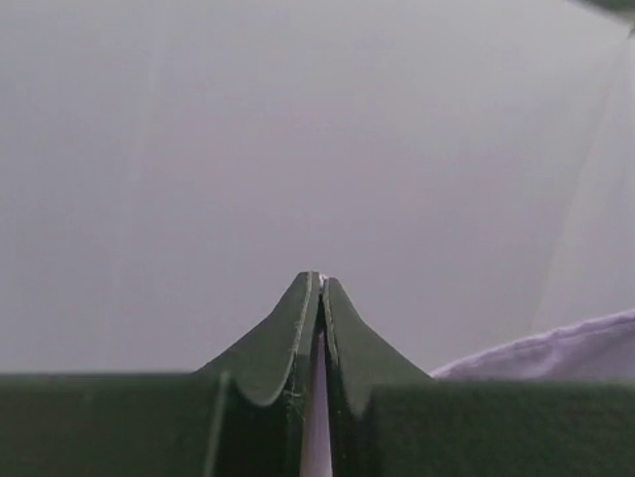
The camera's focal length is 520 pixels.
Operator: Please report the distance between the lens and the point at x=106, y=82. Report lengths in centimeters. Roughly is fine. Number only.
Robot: 62
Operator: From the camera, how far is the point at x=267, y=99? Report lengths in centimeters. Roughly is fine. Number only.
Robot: 71
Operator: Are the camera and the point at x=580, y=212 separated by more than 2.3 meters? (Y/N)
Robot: N
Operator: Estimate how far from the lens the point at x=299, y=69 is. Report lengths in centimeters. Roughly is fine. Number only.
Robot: 71
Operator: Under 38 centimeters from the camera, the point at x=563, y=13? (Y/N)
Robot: N
